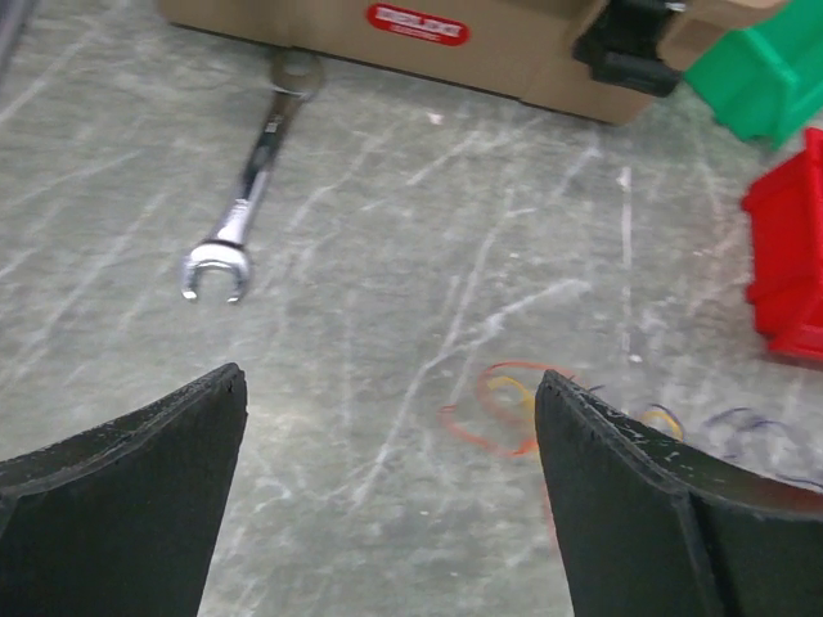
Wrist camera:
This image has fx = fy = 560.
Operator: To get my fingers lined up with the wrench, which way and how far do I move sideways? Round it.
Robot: 0.13 m to the left
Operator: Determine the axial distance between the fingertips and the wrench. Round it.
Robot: approx. 0.20 m
